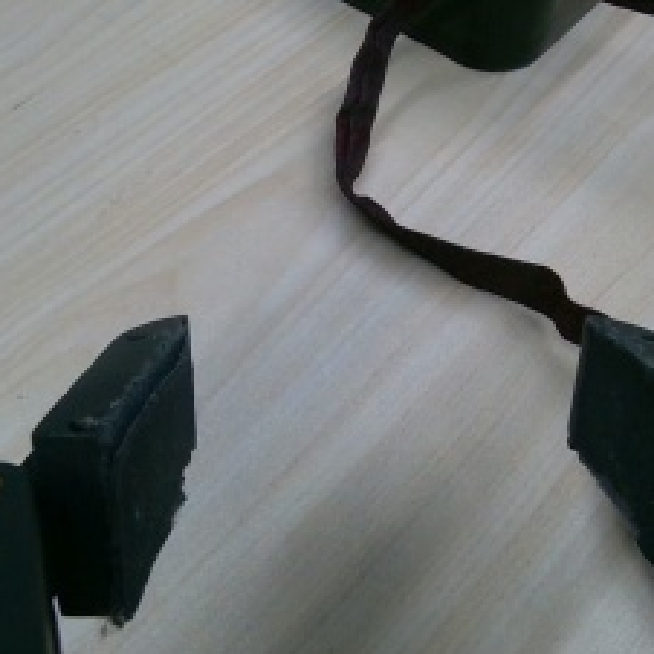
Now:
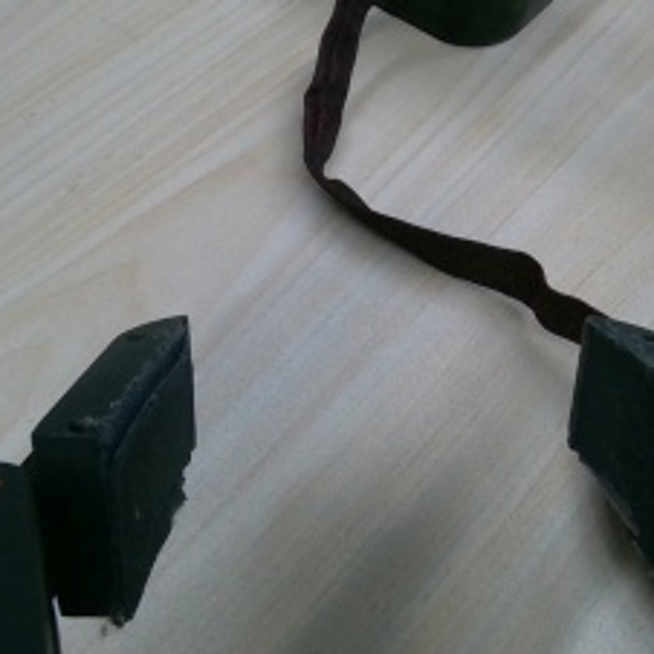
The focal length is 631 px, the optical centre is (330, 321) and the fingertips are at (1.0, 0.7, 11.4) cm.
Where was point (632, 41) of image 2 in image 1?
[646, 68]
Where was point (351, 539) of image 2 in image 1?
[379, 536]
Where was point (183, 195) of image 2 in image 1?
[220, 209]
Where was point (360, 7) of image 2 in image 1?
[389, 33]
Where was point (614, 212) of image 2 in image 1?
[631, 229]
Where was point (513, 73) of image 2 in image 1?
[533, 97]
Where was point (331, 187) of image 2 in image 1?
[361, 203]
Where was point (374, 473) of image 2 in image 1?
[402, 473]
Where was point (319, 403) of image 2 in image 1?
[350, 407]
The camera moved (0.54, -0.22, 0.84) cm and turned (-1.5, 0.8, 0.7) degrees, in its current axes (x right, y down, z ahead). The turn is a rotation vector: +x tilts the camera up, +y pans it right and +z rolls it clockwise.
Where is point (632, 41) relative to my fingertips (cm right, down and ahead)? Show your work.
In image 1: (646, 68)
Lens distortion: small
With the camera's turn undone = (646, 68) rotated by (1.5, -0.8, -0.7) degrees = (635, 47)
Disparity in y = 47 - 41 = 6 px, too small to triangulate
Depth by eye: about 19.0 cm
Right of the camera = (x - centre x) * depth / focal length = (632 - 330) * 19.0 / 631 = 9.1 cm
Down from the camera = (y - centre y) * depth / focal length = (41 - 321) * 19.0 / 631 = -8.4 cm
Offset = (right, down, depth) - fingertips = (9.1, -8.4, 19.0) - (1.0, 0.7, 11.4) = (8.1, -9.1, 7.6) cm
Between the fingers? no
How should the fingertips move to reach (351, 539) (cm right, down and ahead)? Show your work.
In image 1: (379, 536)
Lens distortion: small
With the camera's turn undone = (379, 536) rotated by (1.5, -0.8, -0.7) degrees = (372, 517)
Disparity in y = 517 - 539 = -22 px
Pixels from centre = 517 - 321 = 196 px
Depth = (focal length * move down - pixels from centre * move ahead) / disparity = (631 * (-0.22) - 196 * 0.84) / (-22) = (-138.82 - 164.64) / (-22) = -303.46 / (-22) = 13.8 cm
Right of the camera = (x - centre x) * depth / focal length = (351 - 330) * 13.8 / 631 = 0.5 cm
Down from the camera = (y - centre y) * depth / focal length = (539 - 321) * 13.8 / 631 = 4.8 cm
Offset = (right, down, depth) - fingertips = (0.5, 4.8, 13.8) - (1.0, 0.7, 11.4) = (-0.5, 4.1, 2.4) cm
Between the fingers? no
